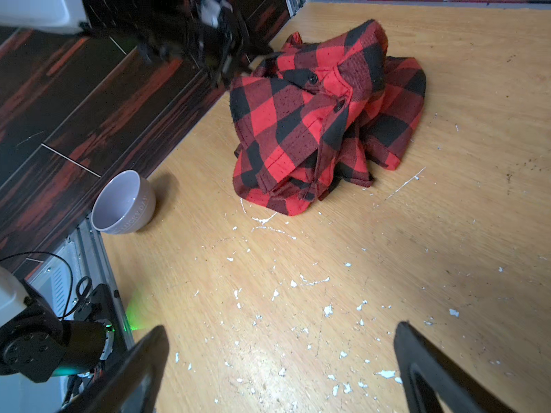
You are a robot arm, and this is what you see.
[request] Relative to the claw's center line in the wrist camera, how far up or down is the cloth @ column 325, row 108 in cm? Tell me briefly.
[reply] 6.3 cm up relative to the gripper axis.
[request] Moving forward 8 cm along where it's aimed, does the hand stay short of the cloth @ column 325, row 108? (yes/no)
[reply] Yes
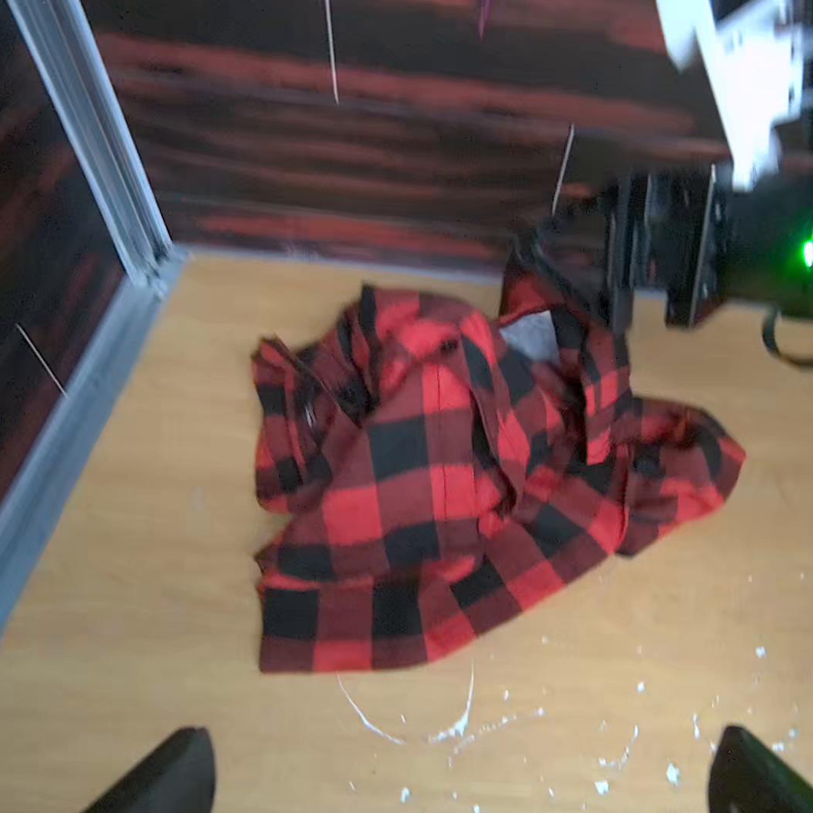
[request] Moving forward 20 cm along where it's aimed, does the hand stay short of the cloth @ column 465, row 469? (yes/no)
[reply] Yes
